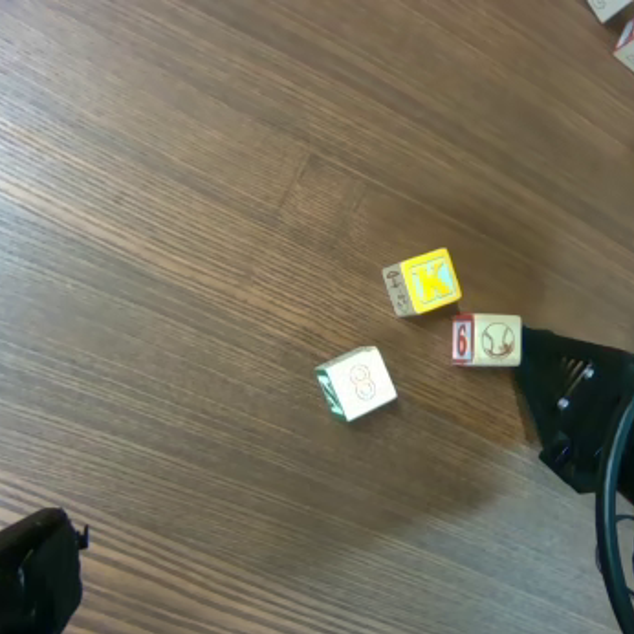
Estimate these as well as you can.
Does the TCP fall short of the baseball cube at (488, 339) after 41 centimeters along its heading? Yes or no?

No.

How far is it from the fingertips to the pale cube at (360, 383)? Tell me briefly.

Roughly 21.2 centimeters.

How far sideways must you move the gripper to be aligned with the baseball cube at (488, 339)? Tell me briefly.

6.7 centimeters to the right, approximately.

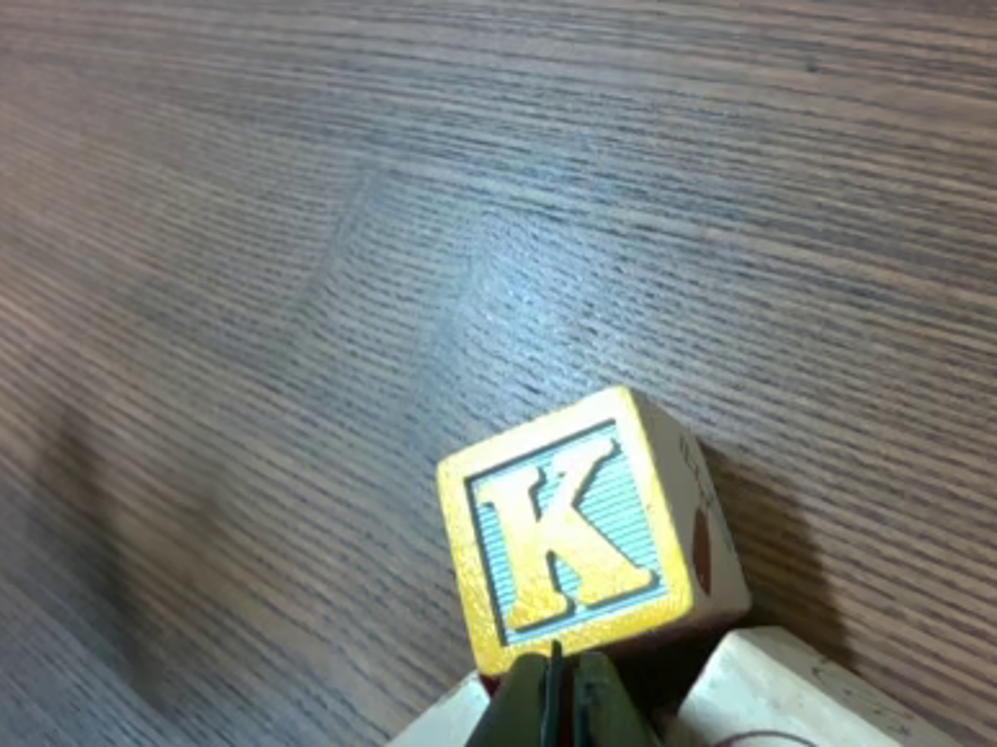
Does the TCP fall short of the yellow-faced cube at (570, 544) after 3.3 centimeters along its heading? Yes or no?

No.

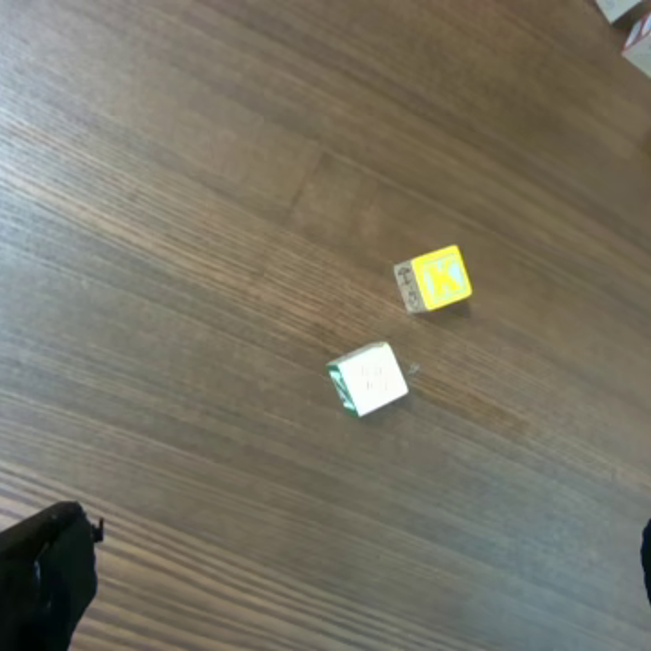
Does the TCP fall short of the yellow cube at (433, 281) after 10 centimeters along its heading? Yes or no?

Yes.

